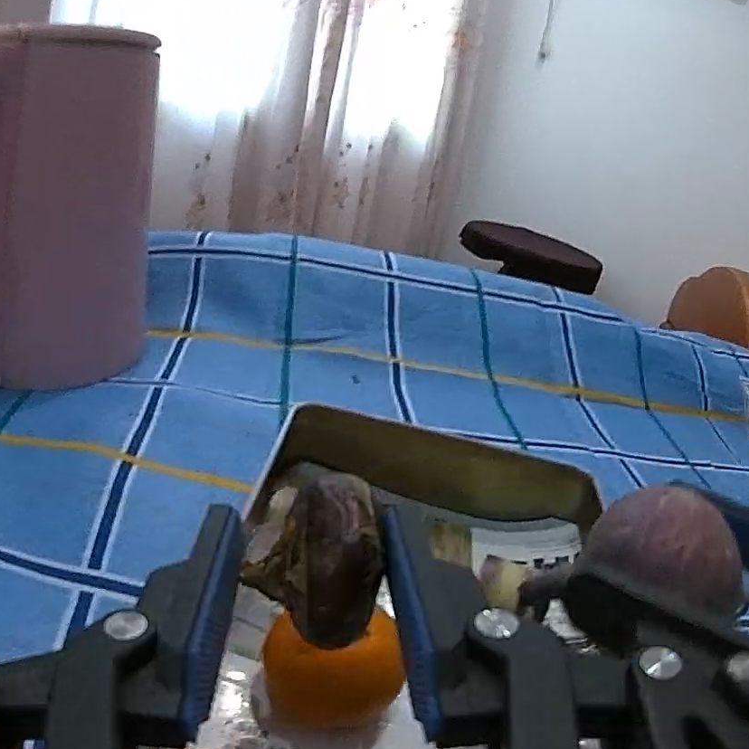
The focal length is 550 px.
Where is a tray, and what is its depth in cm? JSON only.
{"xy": [437, 455], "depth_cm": 25.5}
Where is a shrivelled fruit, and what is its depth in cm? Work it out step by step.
Position in the image: (324, 559)
Edge pixels: (291, 616), (372, 504)
Apparent size = √((372 − 291)² + (616 − 504)²) = 138 px
Physical size ≈ 2.9 cm
Distance from the camera = focal length × physical size / apparent size = 550 × 2.9 / 138 = 11.6 cm
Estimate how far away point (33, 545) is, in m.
0.200
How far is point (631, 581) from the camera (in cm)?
10.5
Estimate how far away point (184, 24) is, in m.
0.970
